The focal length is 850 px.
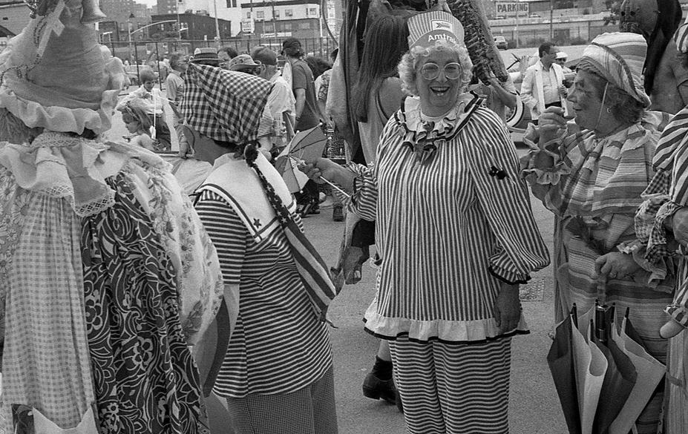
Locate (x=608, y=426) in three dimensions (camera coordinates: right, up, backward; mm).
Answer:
(920, -728, -2944)

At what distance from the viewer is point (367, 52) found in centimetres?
445

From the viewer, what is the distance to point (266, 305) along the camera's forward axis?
2916mm

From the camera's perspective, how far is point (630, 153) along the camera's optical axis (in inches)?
125

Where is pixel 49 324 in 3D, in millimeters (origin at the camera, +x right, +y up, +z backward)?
(-732, -267, -2132)

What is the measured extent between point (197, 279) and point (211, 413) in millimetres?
755

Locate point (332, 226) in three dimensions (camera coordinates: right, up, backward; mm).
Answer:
(-133, -109, -9601)

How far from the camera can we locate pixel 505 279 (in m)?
3.31

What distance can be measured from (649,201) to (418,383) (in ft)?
4.19

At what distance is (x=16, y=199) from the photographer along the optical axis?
7.15 feet

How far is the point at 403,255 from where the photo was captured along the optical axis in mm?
3475

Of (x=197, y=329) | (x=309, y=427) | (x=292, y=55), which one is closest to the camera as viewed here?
(x=197, y=329)

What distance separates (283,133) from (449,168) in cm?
68

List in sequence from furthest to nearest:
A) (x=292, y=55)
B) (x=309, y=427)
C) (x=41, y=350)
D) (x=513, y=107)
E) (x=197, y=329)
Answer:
(x=292, y=55), (x=513, y=107), (x=309, y=427), (x=197, y=329), (x=41, y=350)

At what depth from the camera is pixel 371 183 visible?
385 cm

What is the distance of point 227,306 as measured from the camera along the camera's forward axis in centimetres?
282

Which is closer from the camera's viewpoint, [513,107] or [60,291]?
[60,291]

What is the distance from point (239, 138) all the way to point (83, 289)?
92 centimetres

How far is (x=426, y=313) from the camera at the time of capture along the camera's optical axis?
3.44 metres

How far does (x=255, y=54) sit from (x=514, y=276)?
925cm

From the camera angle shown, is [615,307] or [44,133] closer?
[44,133]

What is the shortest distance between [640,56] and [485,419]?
156 cm

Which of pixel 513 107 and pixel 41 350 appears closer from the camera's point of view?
pixel 41 350
